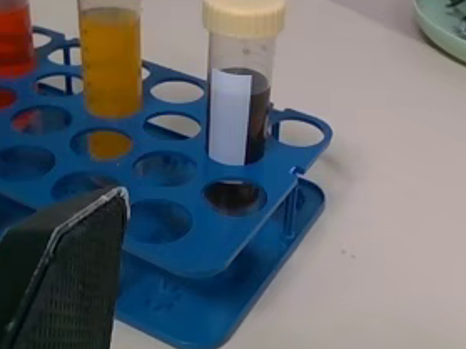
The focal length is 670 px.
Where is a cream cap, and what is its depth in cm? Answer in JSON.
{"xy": [238, 10], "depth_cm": 26.3}
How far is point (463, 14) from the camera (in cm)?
59.0
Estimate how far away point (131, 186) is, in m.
0.278
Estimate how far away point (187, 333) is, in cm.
26.6
